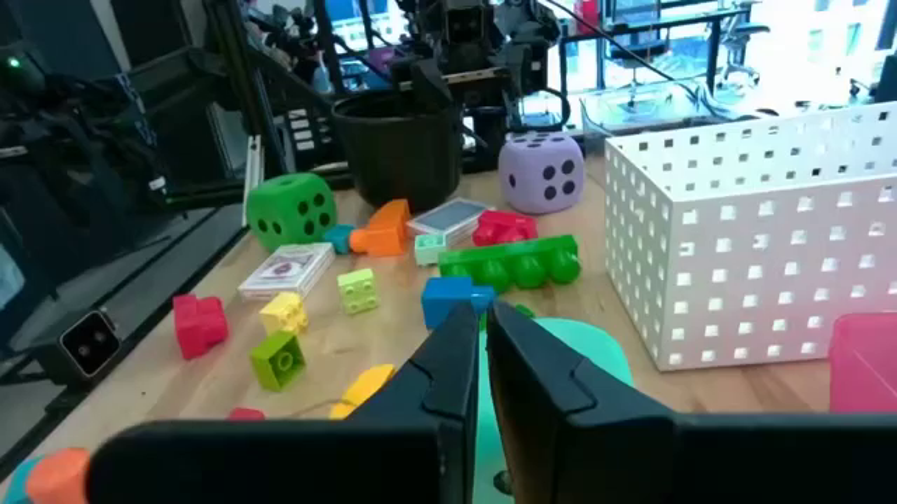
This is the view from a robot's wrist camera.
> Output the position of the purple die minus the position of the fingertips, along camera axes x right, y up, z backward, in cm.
(9.6, 12.4, -41.6)
